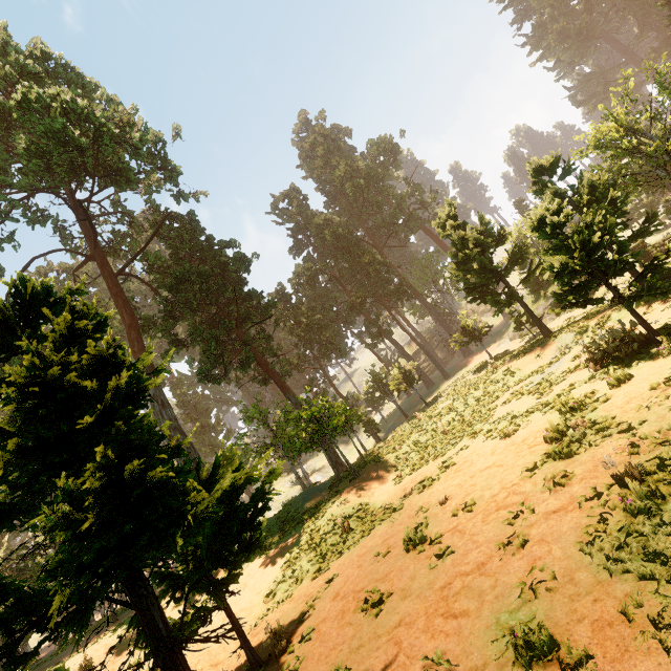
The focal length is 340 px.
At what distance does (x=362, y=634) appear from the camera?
7.05 metres

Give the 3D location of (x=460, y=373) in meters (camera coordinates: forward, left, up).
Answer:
(37.50, -14.00, -4.28)

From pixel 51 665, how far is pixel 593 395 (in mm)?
28407

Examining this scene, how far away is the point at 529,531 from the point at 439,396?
26810 millimetres

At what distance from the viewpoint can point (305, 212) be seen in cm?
5028

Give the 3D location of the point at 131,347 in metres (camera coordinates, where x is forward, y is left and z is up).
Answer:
(25.69, 15.61, -0.92)

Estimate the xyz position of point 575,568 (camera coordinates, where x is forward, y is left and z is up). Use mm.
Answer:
(5188, -3704, -3607)

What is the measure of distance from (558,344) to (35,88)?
34242 mm

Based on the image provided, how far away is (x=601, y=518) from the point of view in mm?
5715

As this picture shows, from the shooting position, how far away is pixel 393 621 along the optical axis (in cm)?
680

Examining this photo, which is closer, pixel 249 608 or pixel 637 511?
pixel 637 511

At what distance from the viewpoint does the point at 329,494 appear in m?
19.8

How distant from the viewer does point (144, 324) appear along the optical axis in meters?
30.5

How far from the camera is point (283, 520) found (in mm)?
19562

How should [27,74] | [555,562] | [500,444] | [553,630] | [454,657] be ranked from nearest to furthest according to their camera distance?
[553,630], [454,657], [555,562], [500,444], [27,74]

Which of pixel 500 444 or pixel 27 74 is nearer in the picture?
pixel 500 444

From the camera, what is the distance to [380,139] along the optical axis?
5491 centimetres

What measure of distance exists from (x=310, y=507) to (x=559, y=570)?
1549 centimetres

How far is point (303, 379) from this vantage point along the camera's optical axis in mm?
59875

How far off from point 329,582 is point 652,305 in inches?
688

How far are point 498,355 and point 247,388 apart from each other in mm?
45264

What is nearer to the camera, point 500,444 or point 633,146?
point 500,444

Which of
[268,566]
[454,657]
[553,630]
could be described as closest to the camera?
[553,630]
